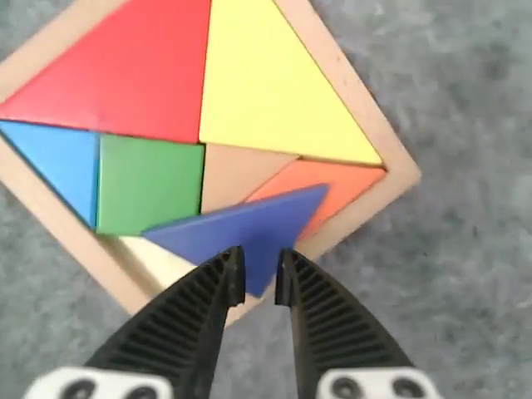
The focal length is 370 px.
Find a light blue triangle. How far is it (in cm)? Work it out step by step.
Position in the image: (63, 154)
Opposite edges: (43, 177), (91, 132)
Span in the image = √((91 - 43)² + (177 - 132)²) = 66 px
Physical span ≈ 2.3 cm
Depth = focal length · physical span / span in the image = 370 · 2.3 / 66 = 12.9 cm
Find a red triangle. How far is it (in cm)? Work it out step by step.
Position in the image: (130, 79)
Opposite edges: (98, 131), (109, 16)
Span in the image = √((109 - 98)² + (131 - 16)²) = 116 px
Physical span ≈ 3.8 cm
Depth = focal length · physical span / span in the image = 370 · 3.8 / 116 = 12.1 cm
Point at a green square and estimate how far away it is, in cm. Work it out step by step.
Position in the image: (150, 178)
Opposite edges: (99, 184), (200, 189)
Span in the image = √((200 - 99)² + (189 - 184)²) = 101 px
Physical span ≈ 3.6 cm
Depth = focal length · physical span / span in the image = 370 · 3.6 / 101 = 13.2 cm
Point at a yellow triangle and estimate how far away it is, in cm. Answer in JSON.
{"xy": [270, 100], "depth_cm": 13.5}
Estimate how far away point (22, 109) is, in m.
0.127
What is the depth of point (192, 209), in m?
0.140
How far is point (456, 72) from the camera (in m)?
0.147
